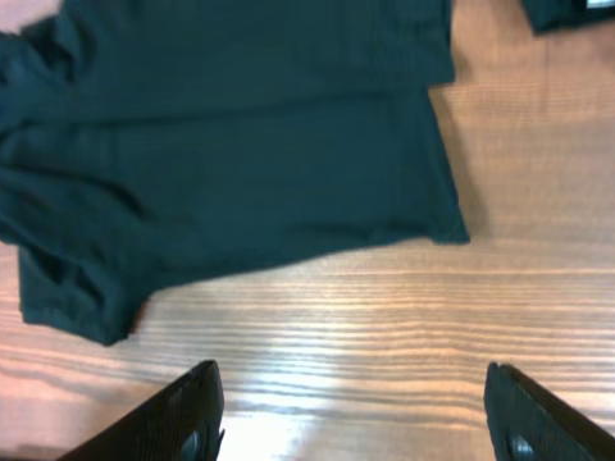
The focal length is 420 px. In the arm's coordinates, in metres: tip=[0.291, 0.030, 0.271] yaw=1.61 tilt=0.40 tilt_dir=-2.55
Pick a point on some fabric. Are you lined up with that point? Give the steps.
Fabric: pixel (200, 141)
Spot straight below the gripper: (432, 242)
Offset right in the image ≈ -0.230 m
Offset up in the image ≈ 0.094 m
Image right, in the arm's axes = (cos(yaw), sin(yaw)) = (cos(1.61), sin(1.61)) = (-0.039, 0.999)
Image up, in the arm's axes = (-sin(yaw), cos(yaw)) = (-0.999, -0.039)
Move = offset right × image right + offset up × image up = -0.230 × (-0.039, 0.999) + 0.094 × (-0.999, -0.039) = (-0.085, -0.233) m
New position = tip + move = (0.291, 0.030) + (-0.085, -0.233) = (0.206, -0.203) m
Distance to move = √((-0.085)² + (-0.233)²) = 0.248 m
Lined up (within 0.02 m)? 0.248 ≥ 0.02, so no
